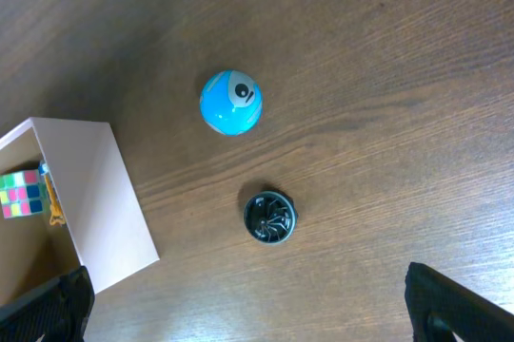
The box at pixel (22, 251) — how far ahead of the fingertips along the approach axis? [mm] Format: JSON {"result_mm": 262}
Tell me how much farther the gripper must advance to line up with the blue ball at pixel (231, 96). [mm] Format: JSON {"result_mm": 202}
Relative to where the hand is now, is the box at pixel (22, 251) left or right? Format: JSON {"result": "left"}
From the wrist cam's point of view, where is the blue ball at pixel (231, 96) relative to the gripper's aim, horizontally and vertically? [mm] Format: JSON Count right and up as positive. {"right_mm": -9, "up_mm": 17}
